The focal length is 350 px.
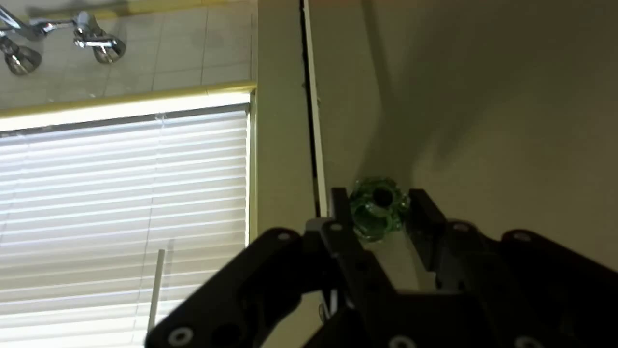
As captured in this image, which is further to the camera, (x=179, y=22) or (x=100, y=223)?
(x=179, y=22)

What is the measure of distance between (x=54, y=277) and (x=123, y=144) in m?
0.271

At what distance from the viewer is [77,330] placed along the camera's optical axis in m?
0.573

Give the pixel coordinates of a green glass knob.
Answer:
(373, 213)

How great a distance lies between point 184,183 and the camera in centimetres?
67.1

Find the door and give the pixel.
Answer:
(483, 120)

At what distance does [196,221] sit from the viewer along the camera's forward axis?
636 mm

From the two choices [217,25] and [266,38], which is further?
[217,25]

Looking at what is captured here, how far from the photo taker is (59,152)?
728 millimetres

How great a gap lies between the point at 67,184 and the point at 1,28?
371 mm

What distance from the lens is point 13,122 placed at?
30.88 inches

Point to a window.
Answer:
(120,203)

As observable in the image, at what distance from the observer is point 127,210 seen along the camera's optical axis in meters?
0.658

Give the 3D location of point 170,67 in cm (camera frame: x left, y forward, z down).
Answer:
(31.7, 79.7, -24.2)

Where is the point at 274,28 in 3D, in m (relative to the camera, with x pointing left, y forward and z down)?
(0.038, 0.360, -0.149)

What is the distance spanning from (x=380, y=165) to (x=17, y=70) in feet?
3.242

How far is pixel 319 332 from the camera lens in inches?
3.30

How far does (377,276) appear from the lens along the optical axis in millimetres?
93

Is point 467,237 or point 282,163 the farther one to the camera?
point 282,163

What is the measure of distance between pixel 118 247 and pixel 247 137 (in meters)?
0.307
